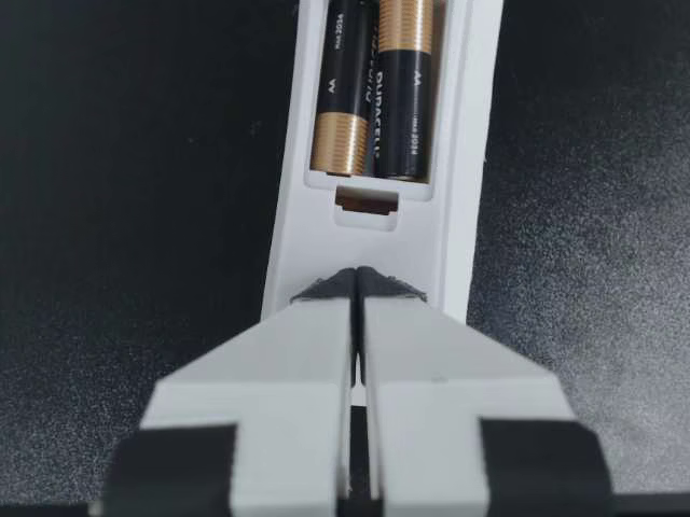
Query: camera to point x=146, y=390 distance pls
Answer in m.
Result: 0.195 m
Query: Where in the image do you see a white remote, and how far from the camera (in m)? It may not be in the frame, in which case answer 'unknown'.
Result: x=466, y=193, 0.188 m
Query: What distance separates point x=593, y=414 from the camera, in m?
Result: 0.200 m
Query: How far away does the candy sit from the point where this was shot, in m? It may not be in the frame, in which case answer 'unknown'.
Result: unknown
